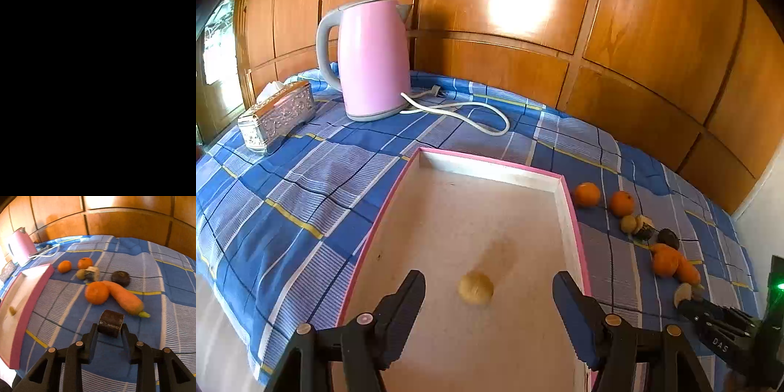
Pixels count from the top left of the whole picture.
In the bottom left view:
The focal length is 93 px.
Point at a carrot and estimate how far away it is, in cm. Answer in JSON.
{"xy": [125, 298], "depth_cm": 14.6}
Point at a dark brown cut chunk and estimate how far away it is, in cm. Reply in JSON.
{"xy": [111, 322], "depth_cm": 10.9}
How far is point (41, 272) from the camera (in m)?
0.24
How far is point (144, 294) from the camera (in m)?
0.18
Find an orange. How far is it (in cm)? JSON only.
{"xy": [96, 292], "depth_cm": 15.0}
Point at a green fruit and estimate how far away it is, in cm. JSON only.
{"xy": [80, 274], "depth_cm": 19.9}
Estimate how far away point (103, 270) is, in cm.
22.9
